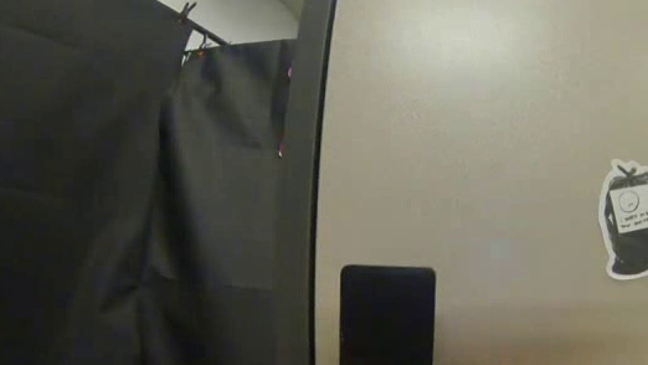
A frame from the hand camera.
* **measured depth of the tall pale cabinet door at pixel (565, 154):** 13.8 cm
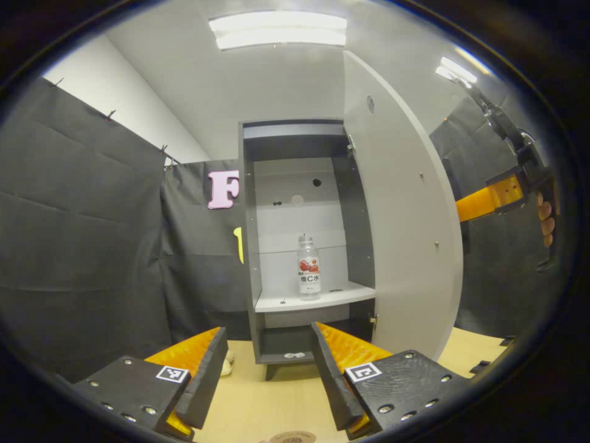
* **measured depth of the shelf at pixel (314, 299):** 54.3 cm
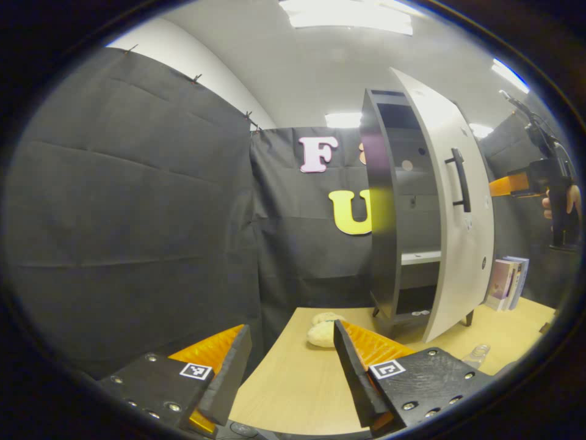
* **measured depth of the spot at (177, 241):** 71.0 cm
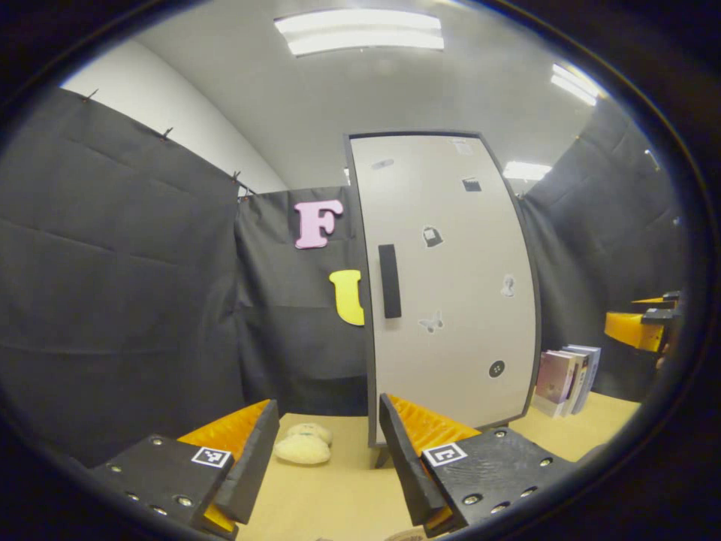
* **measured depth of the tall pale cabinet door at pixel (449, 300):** 46.3 cm
